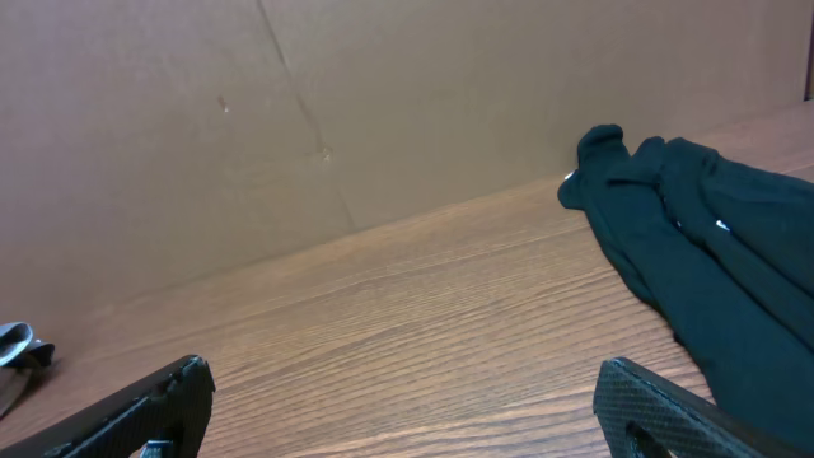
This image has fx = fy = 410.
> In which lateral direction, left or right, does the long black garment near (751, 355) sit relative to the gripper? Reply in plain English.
Right, no doubt.
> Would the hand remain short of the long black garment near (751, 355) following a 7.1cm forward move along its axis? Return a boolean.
True
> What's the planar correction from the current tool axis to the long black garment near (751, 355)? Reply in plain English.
The gripper should go 21.3cm to the right and 10.5cm down.
